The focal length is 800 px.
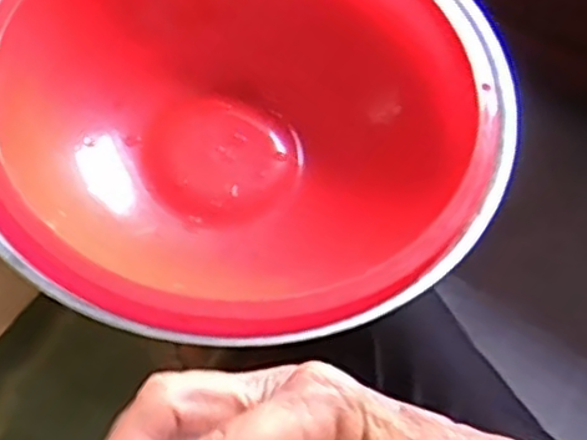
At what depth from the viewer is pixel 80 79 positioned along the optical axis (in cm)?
43.0

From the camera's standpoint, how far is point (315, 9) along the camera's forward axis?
1.464ft

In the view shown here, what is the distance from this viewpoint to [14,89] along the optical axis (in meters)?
0.407

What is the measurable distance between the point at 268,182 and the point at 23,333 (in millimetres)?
155

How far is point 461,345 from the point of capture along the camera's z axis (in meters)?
0.514

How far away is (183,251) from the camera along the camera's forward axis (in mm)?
416

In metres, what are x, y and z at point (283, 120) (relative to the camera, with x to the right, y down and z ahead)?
(-0.008, -0.058, 0.460)

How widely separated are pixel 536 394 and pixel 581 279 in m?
0.156

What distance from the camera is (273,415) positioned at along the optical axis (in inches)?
9.56

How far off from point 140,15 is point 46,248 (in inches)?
6.42

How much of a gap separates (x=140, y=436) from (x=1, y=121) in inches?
8.98

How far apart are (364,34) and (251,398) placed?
24.9 centimetres

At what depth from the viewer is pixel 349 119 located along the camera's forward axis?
44.6cm

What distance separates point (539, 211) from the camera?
41.44 inches

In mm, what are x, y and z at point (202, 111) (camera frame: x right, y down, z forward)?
(-55, -64, 460)

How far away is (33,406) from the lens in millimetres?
369

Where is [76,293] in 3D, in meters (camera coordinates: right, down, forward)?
(-0.093, 0.031, 0.331)
